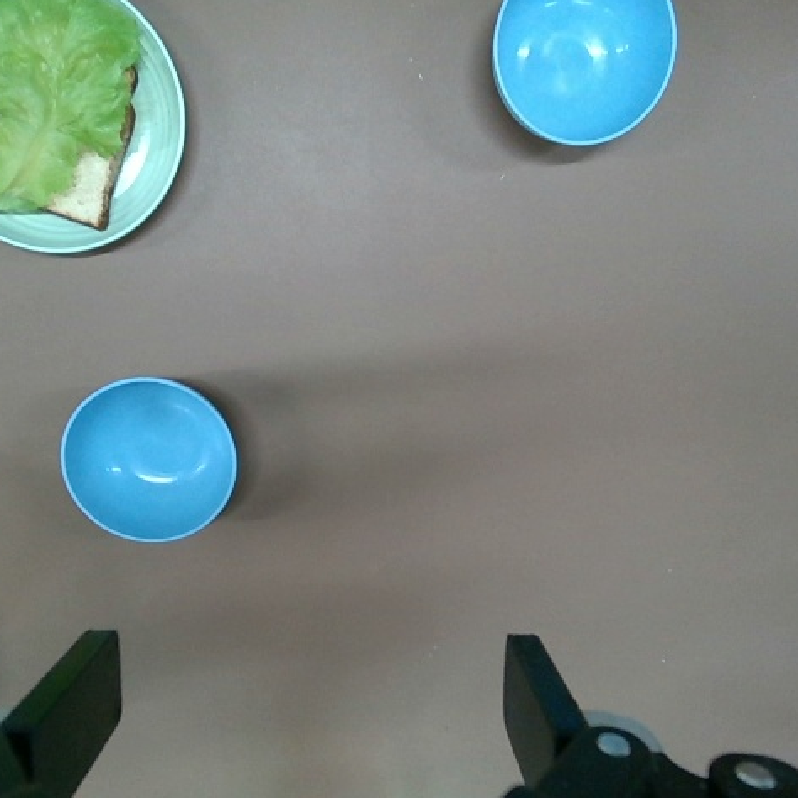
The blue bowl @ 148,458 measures 134 mm across.
